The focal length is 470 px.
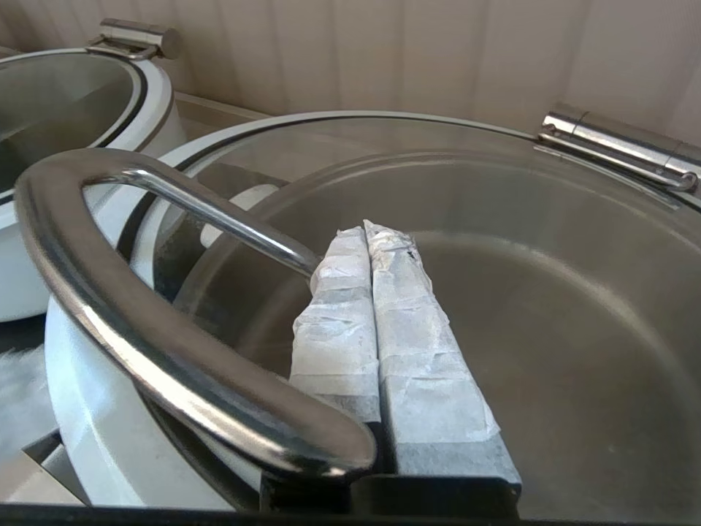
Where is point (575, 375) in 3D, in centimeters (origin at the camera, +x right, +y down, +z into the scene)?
(13.1, 6.6, 27.9)

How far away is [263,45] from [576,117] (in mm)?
355

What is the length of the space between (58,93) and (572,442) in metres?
0.603

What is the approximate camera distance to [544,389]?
279mm

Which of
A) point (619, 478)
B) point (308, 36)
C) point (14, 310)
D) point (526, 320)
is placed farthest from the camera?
point (308, 36)

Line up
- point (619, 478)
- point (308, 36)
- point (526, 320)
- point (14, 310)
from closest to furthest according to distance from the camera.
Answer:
point (619, 478), point (526, 320), point (14, 310), point (308, 36)

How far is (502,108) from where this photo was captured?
0.435m

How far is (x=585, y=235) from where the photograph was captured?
0.307 metres

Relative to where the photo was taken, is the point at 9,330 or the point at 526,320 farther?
the point at 9,330

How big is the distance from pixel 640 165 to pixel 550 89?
130 millimetres

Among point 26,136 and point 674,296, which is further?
point 26,136

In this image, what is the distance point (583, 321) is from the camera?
29.3 cm

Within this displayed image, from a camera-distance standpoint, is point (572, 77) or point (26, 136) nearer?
point (572, 77)

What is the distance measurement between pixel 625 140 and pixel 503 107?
139 millimetres

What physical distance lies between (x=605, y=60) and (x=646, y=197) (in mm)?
142

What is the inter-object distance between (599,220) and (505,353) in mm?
103

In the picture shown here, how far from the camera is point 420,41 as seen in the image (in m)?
0.437

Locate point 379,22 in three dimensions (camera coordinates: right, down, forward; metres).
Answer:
(0.027, -0.228, 0.446)

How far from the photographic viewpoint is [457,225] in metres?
0.333

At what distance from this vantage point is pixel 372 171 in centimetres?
31.8

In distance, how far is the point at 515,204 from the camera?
323 mm

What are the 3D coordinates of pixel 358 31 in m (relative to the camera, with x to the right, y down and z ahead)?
(0.007, -0.228, 0.464)

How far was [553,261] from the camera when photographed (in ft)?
1.044
